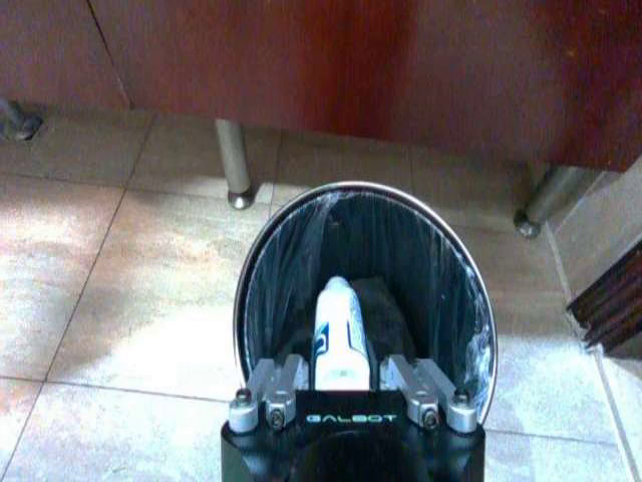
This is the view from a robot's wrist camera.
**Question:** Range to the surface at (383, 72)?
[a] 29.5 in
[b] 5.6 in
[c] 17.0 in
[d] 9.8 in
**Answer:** c

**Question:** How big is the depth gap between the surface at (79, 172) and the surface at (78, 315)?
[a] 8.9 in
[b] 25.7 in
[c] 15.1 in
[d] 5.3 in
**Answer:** d

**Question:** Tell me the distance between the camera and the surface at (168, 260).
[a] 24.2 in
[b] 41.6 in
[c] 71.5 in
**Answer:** a

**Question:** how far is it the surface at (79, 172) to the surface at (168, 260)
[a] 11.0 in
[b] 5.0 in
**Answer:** a

